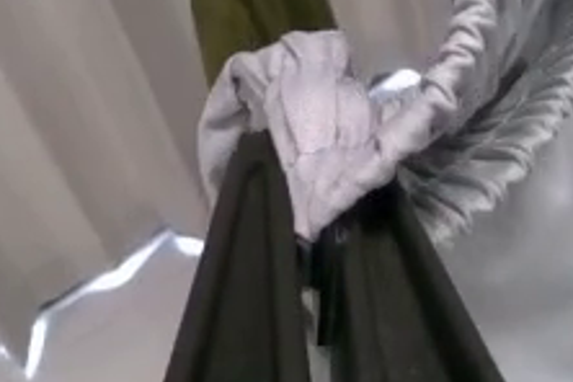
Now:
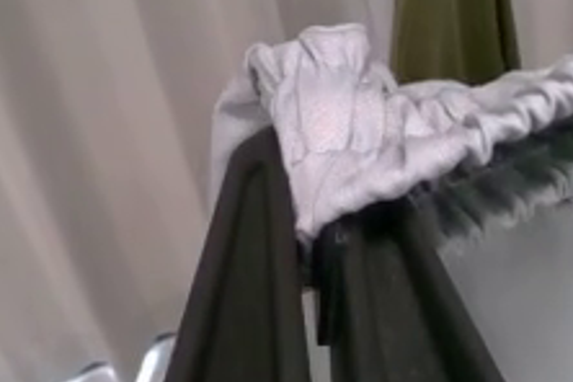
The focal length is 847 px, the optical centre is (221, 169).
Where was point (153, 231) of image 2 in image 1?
[13, 198]
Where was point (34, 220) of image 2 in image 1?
out of view
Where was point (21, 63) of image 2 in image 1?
out of view
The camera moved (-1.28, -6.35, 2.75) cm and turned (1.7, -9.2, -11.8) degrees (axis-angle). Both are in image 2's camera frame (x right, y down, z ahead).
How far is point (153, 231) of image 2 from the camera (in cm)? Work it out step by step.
Match in image 1: (13, 198)
Lens distortion: small
Without the rotation = (13, 198) rotated by (-1.7, 9.2, 11.8) degrees = (148, 194)
Parallax in y = 194 - 231 = -37 px
Pixels from centre = 194 - 169 = 25 px
Depth = (focal length * move down - pixels from centre * move ahead) / parallax = (847 * (-6.35) - 25 * 2.75) / (-37) = (-5378.45 - 68.75) / (-37) = -5447.2 / (-37) = 147.2 cm
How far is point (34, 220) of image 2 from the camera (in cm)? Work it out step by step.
Match in image 1: out of view, so can't triangulate
Estimated depth ~ 138.3 cm
